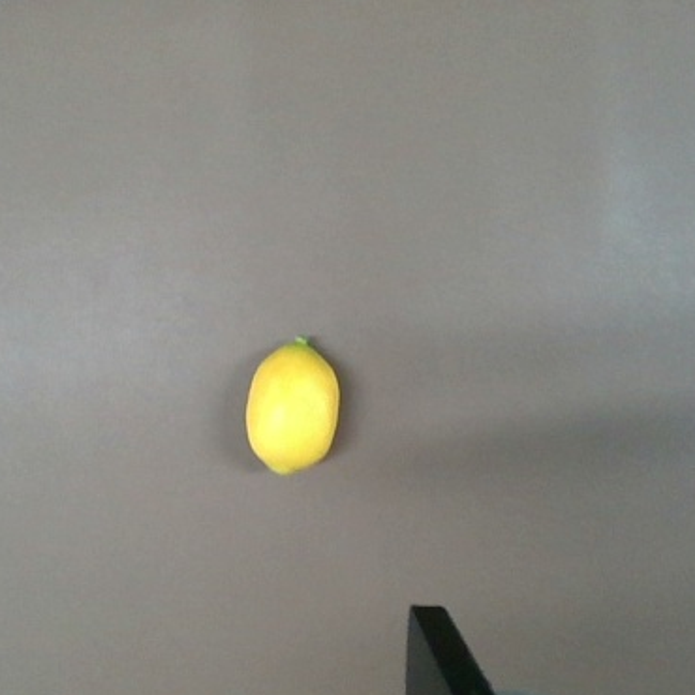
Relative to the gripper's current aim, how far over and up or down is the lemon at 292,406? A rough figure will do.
44 mm to the right, then 8 mm up

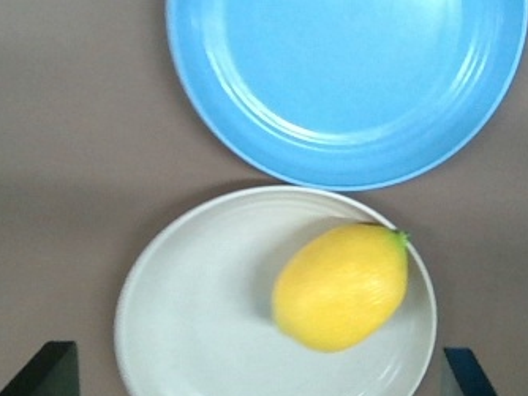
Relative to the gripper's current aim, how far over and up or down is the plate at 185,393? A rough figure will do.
62 mm to the left, then 116 mm down

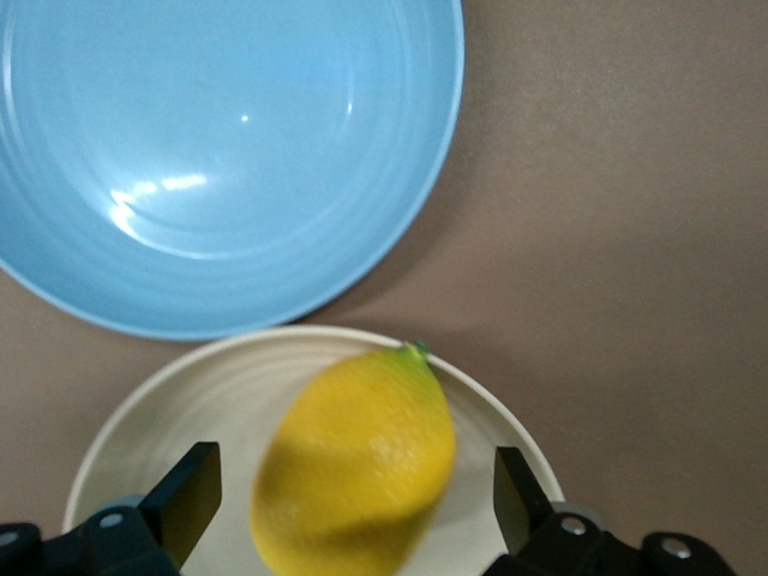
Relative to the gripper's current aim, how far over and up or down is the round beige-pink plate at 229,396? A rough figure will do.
50 mm to the left, then 21 mm up

